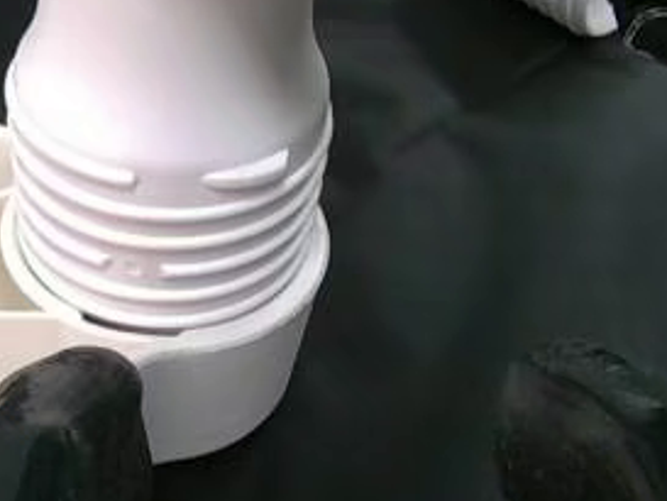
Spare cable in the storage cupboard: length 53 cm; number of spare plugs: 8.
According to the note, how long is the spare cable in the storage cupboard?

53 cm

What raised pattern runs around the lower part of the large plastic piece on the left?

Screw-thread ridges with gaps

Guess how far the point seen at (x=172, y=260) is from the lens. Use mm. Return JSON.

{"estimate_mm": 134}

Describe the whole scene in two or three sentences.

A white plastic piece with raised threads around its lower part sits inside a rounded white holder on the left. The surface around it is dark and mostly plain, with part of another pale object at the top right. Two dark, rounded gripper fingertips show at the bottom left and bottom right.

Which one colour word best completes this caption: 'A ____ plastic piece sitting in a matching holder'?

White

